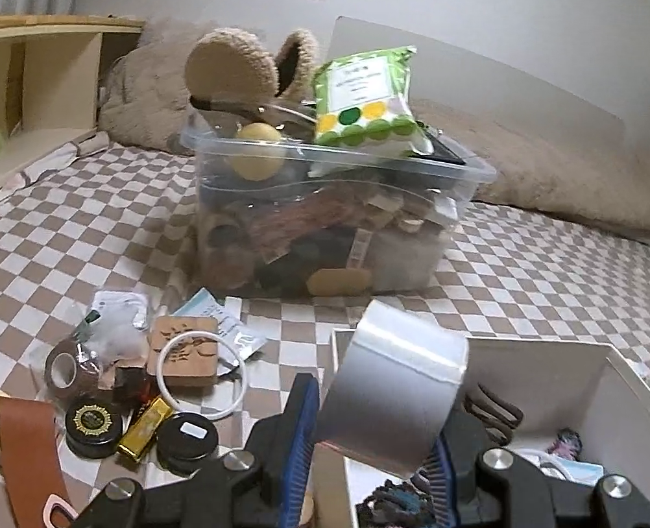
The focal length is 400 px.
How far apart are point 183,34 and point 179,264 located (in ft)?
2.60

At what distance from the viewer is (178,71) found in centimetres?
83.4

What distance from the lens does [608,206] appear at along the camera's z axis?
0.95 meters

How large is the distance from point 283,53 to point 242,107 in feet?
0.37

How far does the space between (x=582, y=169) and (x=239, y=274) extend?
1.01 metres

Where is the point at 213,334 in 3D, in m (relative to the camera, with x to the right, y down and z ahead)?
(-0.104, 0.064, 0.357)

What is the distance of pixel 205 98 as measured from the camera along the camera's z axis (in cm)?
40.8

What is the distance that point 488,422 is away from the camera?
269 mm

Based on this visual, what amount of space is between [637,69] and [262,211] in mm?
1612

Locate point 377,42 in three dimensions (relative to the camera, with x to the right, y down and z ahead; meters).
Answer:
(0.147, -0.686, 1.088)

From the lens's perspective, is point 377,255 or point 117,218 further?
point 117,218

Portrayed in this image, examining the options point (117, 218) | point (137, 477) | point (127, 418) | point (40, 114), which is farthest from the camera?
point (40, 114)

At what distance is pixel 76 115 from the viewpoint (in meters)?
0.81

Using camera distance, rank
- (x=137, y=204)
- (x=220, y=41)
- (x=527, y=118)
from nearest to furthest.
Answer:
(x=220, y=41) < (x=137, y=204) < (x=527, y=118)

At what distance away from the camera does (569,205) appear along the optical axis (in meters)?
0.96

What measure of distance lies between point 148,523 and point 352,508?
0.11 metres

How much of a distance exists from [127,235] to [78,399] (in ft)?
1.03

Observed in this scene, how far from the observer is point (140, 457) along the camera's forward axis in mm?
250

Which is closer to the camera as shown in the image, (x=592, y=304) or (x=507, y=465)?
(x=507, y=465)

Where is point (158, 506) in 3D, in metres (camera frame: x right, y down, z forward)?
(-0.036, 0.049, 0.066)

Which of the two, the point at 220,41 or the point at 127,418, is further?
the point at 220,41

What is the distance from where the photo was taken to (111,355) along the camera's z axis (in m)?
0.31

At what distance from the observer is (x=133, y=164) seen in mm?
748
